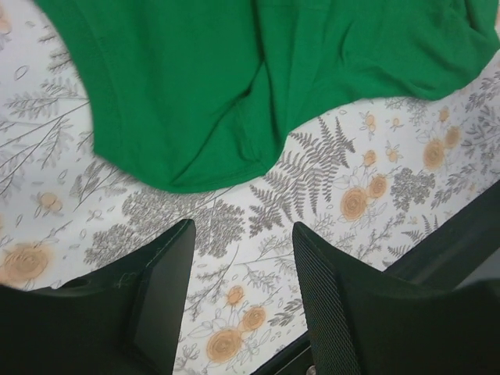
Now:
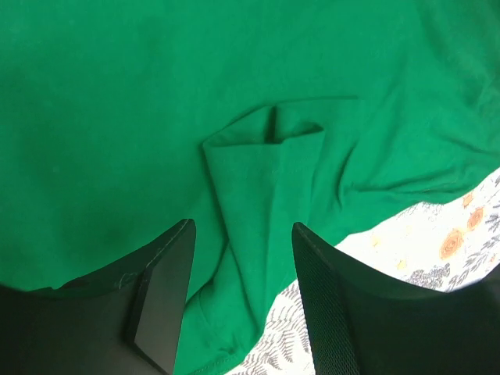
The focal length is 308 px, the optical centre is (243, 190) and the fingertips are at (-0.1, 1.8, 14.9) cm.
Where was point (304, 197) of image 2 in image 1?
[316, 43]
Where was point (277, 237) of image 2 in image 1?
[298, 59]
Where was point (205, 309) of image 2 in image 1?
[242, 107]
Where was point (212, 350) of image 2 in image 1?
[243, 154]
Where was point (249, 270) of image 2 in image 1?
[277, 79]
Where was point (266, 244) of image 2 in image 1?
[290, 63]
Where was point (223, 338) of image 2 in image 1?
[252, 143]
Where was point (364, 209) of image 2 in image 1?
[360, 76]
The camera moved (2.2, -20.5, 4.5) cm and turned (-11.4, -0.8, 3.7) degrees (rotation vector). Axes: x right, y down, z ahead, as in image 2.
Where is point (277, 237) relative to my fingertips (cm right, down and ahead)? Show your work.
Same point in image 1: (298, 59)
Lens distortion: small
With the camera's turn undone = (298, 59) rotated by (11.4, 0.8, -3.7) degrees = (297, -26)
Disparity in y = -26 − 237 = -263 px
Pixels from centre = -26 − 190 = -216 px
Depth = (focal length × move down − pixels from centre × move ahead) / disparity = (308 × (-20.5) − (-216) × 4.5) / (-263) = (-6314 − (-972)) / (-263) = -5342 / (-263) = 20.3 cm
Right of the camera = (x − centre x) × depth / focal length = (277 − 243) × 20.3 / 308 = 2.2 cm
Down from the camera = (y − centre y) × depth / focal length = (237 − 190) × 20.3 / 308 = 3.1 cm
From the fingertips = (right, down, depth) − fingertips = (2.2, 3.1, 20.3) − (-0.1, 1.8, 14.9) = (2.3, 1.3, 5.4) cm
Between the fingers? no
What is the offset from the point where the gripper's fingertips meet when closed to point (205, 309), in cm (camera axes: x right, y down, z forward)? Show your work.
Same point in image 1: (242, 107)
Lens distortion: small
With the camera's turn undone = (242, 107) rotated by (11.4, 0.8, -3.7) degrees = (239, 37)
Disparity in y = 37 − 309 = -272 px
Pixels from centre = 37 − 190 = -153 px
Depth = (focal length × move down − pixels from centre × move ahead) / disparity = (308 × (-20.5) − (-153) × 4.5) / (-272) = (-6314 − (-688.5)) / (-272) = -5625.5 / (-272) = 20.7 cm
Right of the camera = (x − centre x) × depth / focal length = (205 − 243) × 20.7 / 308 = -2.6 cm
Down from the camera = (y − centre y) × depth / focal length = (309 − 190) × 20.7 / 308 = 8.0 cm
From the fingertips = (right, down, depth) − fingertips = (-2.6, 8.0, 20.7) − (-0.1, 1.8, 14.9) = (-2.5, 6.2, 5.8) cm
Between the fingers? no
